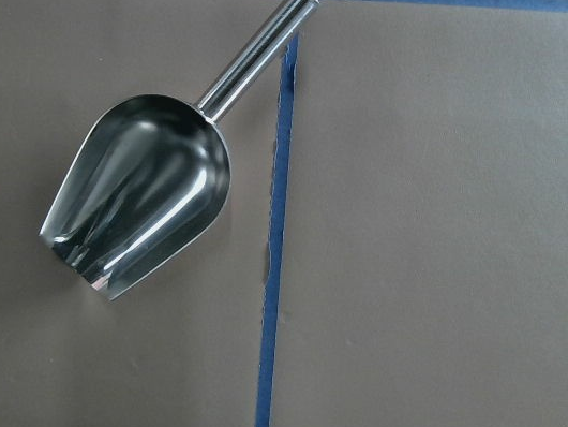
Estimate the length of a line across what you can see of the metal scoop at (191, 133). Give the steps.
Physical size: about 22.4 cm
Edges: (65, 261), (298, 27)
Size in pixels = sqrt((298 - 65)^2 + (261 - 27)^2) = 330 px
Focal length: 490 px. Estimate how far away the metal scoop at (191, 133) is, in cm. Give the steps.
Distance from the camera = focal length * physical size / size in pixels = 490 * 22.4 / 330 = 33.3 cm
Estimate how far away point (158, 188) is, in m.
0.333
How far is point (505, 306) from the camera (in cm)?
35.6
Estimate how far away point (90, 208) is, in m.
0.338
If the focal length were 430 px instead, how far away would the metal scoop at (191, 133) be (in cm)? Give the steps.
Distance from the camera = focal length * physical size / size in pixels = 430 * 22.4 / 330 = 29.2 cm
